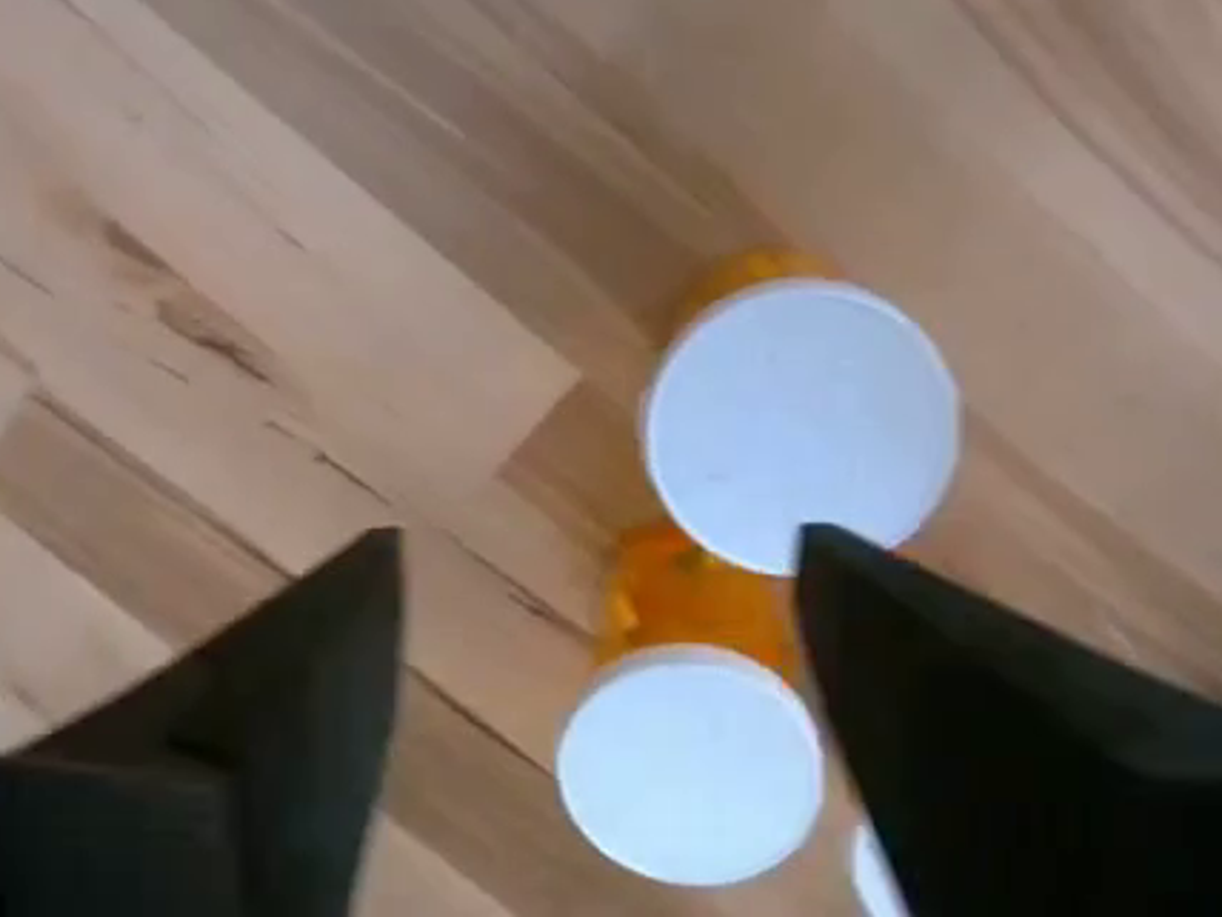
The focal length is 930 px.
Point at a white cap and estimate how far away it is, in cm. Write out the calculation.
Pixel: (689, 744)
Opposite edges: (558, 765), (820, 765)
Span in pixels = 820 - 558 = 262 px
Actual span ≈ 4.4 cm
Distance = focal length * actual span / span in pixels = 930 * 4.4 / 262 = 15.6 cm
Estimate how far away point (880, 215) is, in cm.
18.7
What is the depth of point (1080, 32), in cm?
17.2
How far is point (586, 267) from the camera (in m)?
0.200
